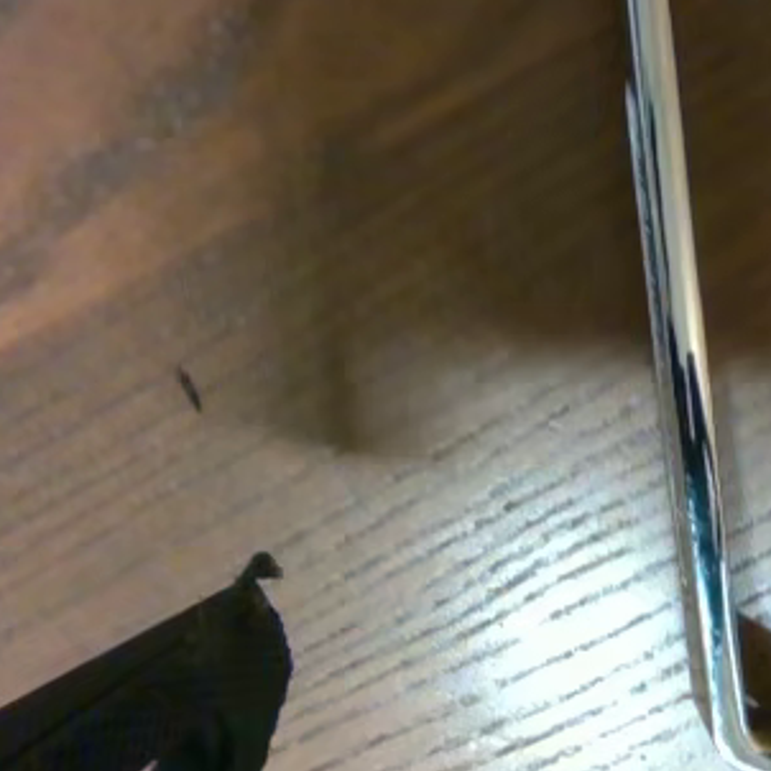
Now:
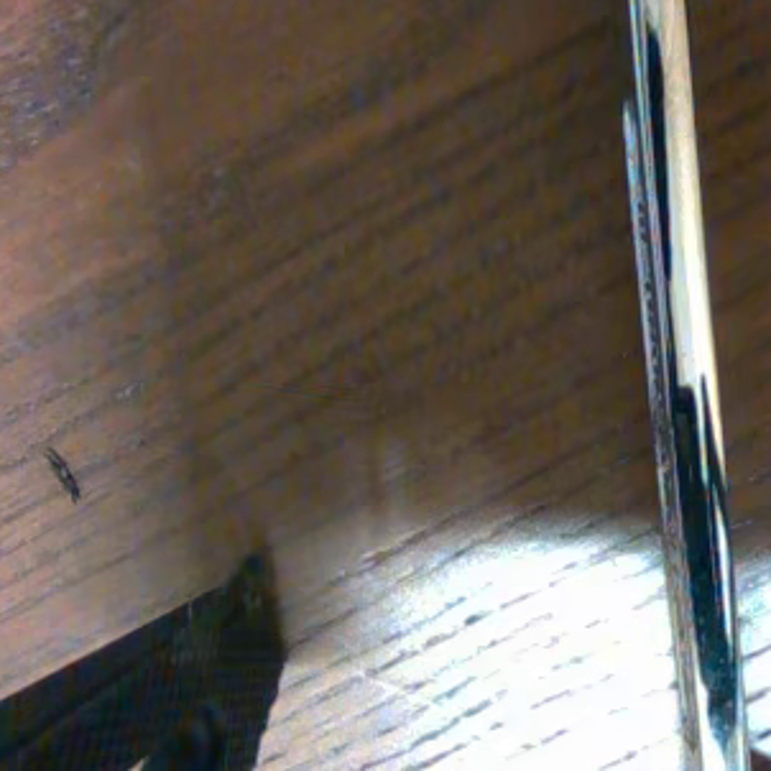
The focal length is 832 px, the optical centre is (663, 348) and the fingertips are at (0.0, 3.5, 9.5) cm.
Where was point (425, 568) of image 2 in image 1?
[472, 463]
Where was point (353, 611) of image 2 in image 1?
[416, 500]
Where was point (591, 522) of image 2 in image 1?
[605, 421]
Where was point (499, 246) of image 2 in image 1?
[536, 200]
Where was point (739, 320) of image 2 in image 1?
[726, 257]
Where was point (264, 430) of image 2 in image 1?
[347, 353]
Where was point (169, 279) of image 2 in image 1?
[277, 232]
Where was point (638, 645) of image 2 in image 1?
[645, 524]
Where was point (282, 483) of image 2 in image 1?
[361, 396]
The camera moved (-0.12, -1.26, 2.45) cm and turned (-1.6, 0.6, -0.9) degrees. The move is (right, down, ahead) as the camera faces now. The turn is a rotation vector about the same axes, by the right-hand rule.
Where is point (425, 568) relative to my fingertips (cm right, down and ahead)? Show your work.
Same point in image 1: (472, 463)
Lens distortion: small
Corrected for the turn = (472, 463) rotated by (1.6, -0.6, 0.9) degrees = (462, 437)
Parallax in y = 437 − 568 = -131 px
Pixels from centre = 437 − 348 = 89 px
Depth = (focal length × move down − pixels from centre × move ahead) ÷ parallax = (832 × (-1.26) − 89 × 2.45) ÷ (-131) = (-1048.32 − 218.05) ÷ (-131) = -1266.37 ÷ (-131) = 9.7 cm
Right of the camera = (x − centre x) × depth ÷ focal length = (425 − 663) × 9.7 ÷ 832 = -2.8 cm
Down from the camera = (y − centre y) × depth ÷ focal length = (568 − 348) × 9.7 ÷ 832 = 2.6 cm
Offset = (right, down, depth) − fingertips = (-2.8, 2.6, 9.7) − (0.0, 3.5, 9.5) = (-2.8, -0.9, 0.2) cm
Between the fingers? maybe
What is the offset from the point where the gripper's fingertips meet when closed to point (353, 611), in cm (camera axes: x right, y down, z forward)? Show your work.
Same point in image 1: (416, 500)
Lens distortion: small
Corrected for the turn = (416, 500) rotated by (1.6, -0.6, 0.9) degrees = (405, 473)
Parallax in y = 473 − 611 = -138 px
Pixels from centre = 473 − 348 = 125 px
Depth = (focal length × move down − pixels from centre × move ahead) ÷ parallax = (832 × (-1.26) − 125 × 2.45) ÷ (-138) = (-1048.32 − 306.25) ÷ (-138) = -1354.57 ÷ (-138) = 9.8 cm
Right of the camera = (x − centre x) × depth ÷ focal length = (353 − 663) × 9.8 ÷ 832 = -3.7 cm
Down from the camera = (y − centre y) × depth ÷ focal length = (611 − 348) × 9.8 ÷ 832 = 3.1 cm
Offset = (right, down, depth) − fingertips = (-3.7, 3.1, 9.8) − (0.0, 3.5, 9.5) = (-3.7, -0.4, 0.3) cm
Between the fingers? maybe
